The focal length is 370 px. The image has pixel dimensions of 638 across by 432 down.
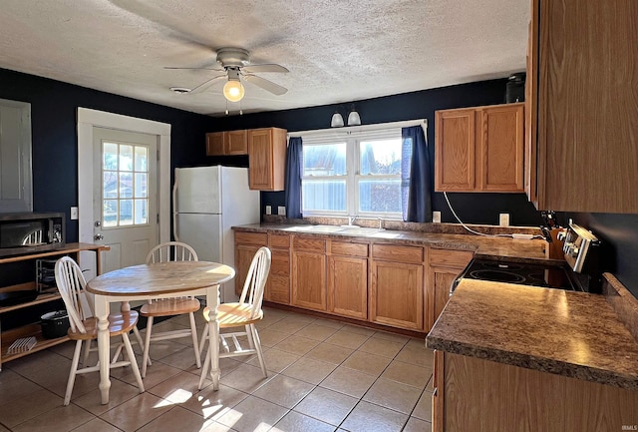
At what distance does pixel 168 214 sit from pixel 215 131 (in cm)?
141

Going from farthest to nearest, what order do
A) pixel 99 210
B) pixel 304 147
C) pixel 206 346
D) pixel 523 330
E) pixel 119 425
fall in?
pixel 304 147
pixel 99 210
pixel 206 346
pixel 119 425
pixel 523 330

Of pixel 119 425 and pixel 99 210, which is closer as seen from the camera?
pixel 119 425

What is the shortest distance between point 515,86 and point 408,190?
4.33 ft

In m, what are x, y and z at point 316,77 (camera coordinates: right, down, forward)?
(-0.02, -1.24, 3.29)

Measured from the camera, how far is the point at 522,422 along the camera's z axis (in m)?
1.11

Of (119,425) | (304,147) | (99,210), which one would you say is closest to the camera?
(119,425)

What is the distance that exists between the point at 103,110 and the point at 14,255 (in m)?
1.75

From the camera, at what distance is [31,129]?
324cm

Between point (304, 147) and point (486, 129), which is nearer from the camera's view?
point (486, 129)

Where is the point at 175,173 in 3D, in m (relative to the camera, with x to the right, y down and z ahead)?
(-1.77, -0.53, 4.57)

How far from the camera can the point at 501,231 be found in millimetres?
3459

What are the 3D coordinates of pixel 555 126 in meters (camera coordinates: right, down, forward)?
(0.66, -0.25, 1.03)

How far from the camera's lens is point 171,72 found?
10.3 feet

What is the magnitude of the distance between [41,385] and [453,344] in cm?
281

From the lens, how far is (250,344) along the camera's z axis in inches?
119

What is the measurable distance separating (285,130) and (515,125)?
262 cm

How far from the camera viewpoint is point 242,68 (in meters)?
2.72

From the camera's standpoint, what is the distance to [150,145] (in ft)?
14.4

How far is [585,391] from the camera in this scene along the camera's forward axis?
1033 mm

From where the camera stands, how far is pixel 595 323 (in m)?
1.29

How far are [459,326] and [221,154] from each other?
14.0 ft
